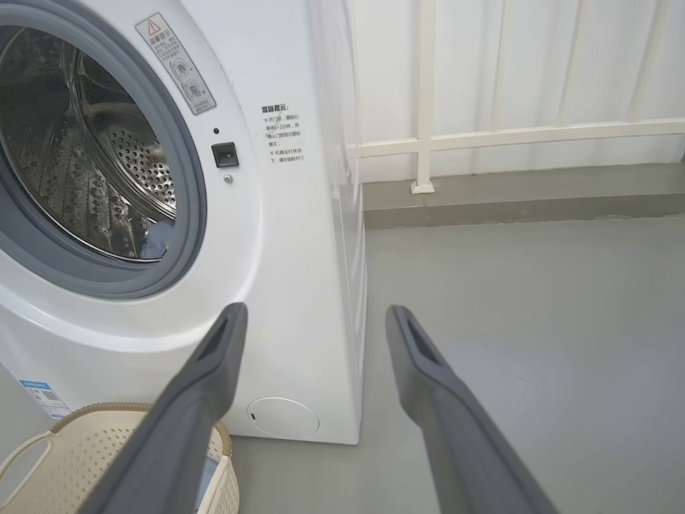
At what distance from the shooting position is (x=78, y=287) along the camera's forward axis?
417 millimetres

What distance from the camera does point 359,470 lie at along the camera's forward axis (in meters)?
0.50

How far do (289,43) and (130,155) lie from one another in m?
0.51

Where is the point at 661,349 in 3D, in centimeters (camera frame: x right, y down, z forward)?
(55.1, 16.0, 63.5)

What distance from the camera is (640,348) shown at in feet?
2.10

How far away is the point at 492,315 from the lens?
2.458 feet

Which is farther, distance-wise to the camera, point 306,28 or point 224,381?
point 306,28

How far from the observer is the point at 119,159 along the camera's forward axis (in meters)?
0.60

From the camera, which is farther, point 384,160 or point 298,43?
point 384,160

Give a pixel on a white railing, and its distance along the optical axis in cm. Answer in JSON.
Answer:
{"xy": [533, 132], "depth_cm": 100.7}

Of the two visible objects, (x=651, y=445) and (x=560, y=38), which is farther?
(x=560, y=38)

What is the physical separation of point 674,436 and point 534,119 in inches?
32.40

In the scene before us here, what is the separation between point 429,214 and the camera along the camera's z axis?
1.06 m

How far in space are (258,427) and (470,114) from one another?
3.161ft

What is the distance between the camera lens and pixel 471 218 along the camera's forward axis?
3.479 feet

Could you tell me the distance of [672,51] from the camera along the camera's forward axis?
0.91m

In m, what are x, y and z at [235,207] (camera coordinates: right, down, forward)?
(-0.106, -0.049, 0.338)

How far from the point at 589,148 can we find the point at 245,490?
129.2cm
